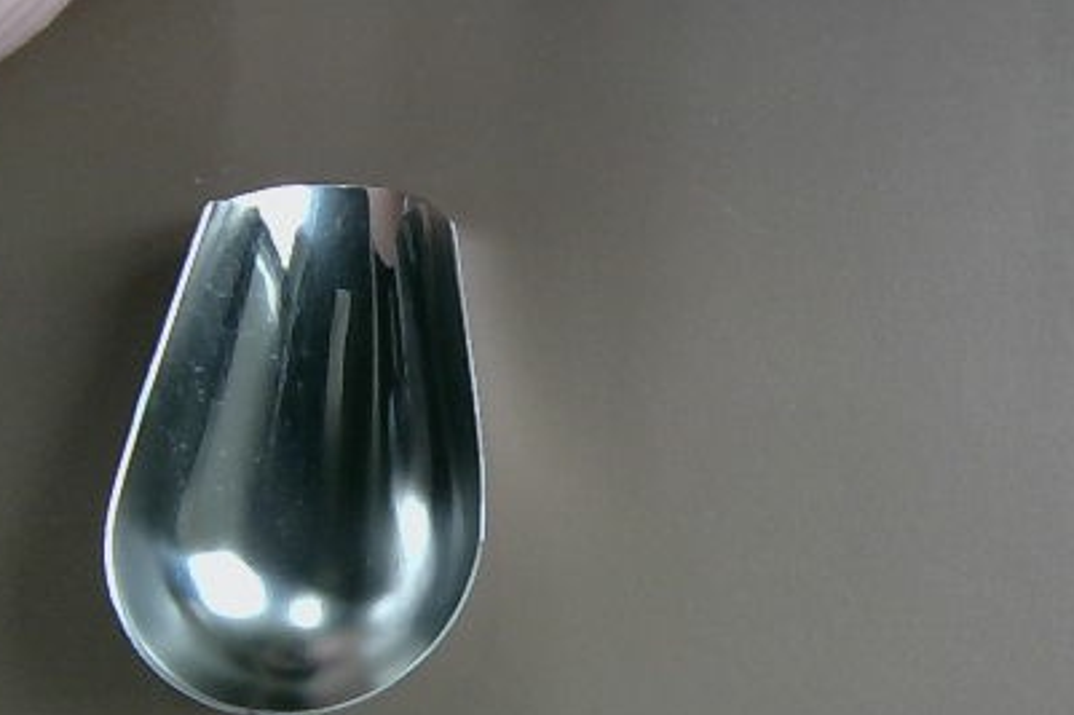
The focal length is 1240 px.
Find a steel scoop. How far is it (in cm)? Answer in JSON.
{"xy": [301, 456], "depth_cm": 34.4}
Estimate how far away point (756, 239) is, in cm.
36.4
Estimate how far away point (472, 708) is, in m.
0.364
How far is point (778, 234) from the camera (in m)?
0.364
